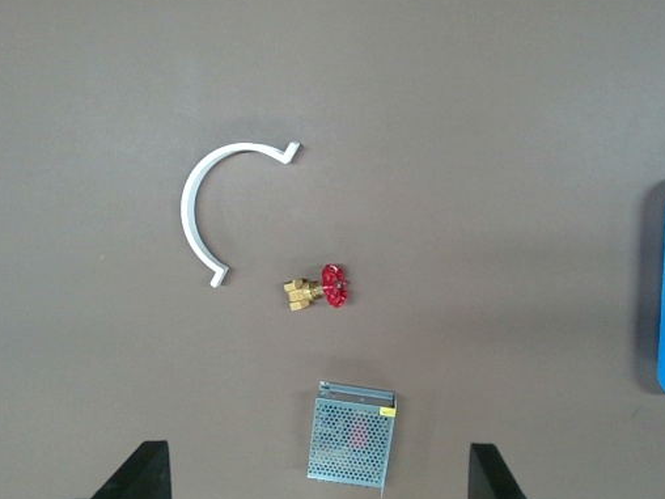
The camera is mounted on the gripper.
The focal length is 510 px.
1. Please determine how far apart the surface at (217, 186) and the surface at (343, 262) are. Answer in m. Answer in a sentence.
The real-world distance between the surface at (217, 186) and the surface at (343, 262) is approximately 0.18 m.
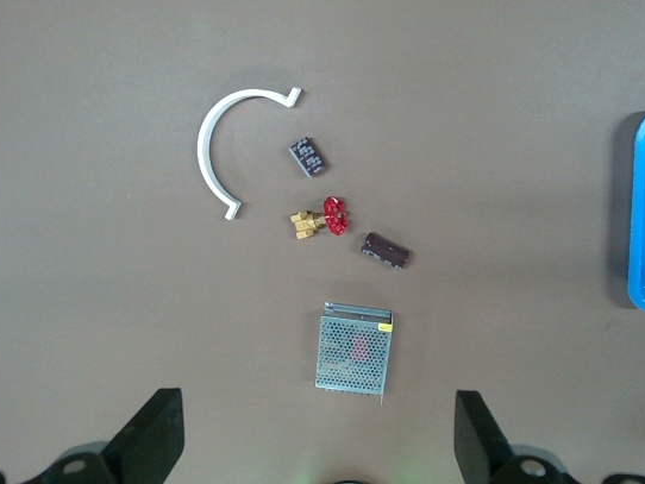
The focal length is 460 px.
2. Please determine how far apart the surface at (170, 434) and the surface at (420, 465) are. Answer in m. Answer in a sentence.
The real-world distance between the surface at (170, 434) and the surface at (420, 465) is approximately 0.66 m.
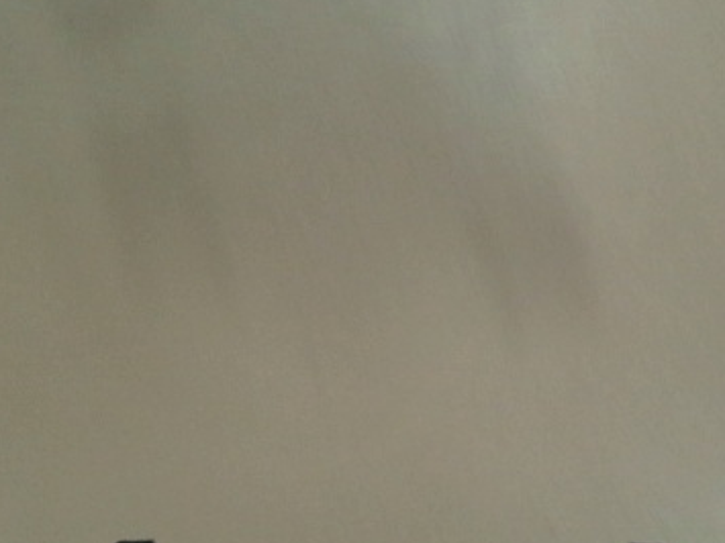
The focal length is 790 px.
3. Please determine how far apart the surface at (505, 484) and the surface at (715, 219) are. Answer in m. Answer in a sentence.
The real-world distance between the surface at (505, 484) and the surface at (715, 219) is approximately 0.11 m.
